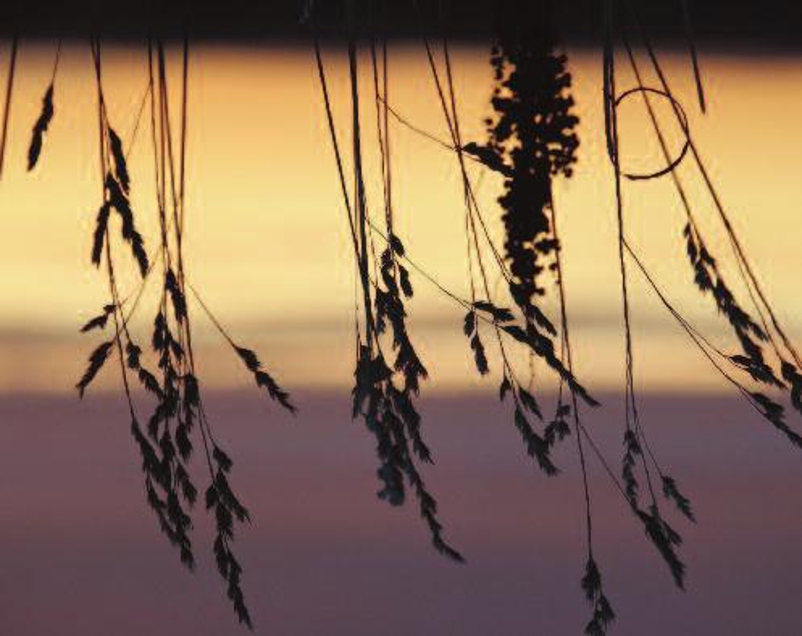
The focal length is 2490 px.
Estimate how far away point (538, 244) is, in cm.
158.3
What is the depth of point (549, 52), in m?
1.610
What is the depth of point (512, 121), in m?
1.591
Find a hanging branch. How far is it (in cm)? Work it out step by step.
Location: (44, 117)
Edges: (29, 170), (60, 39)
Span in pixels = sqrt((60 - 29)**2 + (170 - 39)**2) = 135 px
True span ~ 7.8 cm
Depth = focal length * true span / span in pixels = 2490 * 7.8 / 135 = 143.9 cm
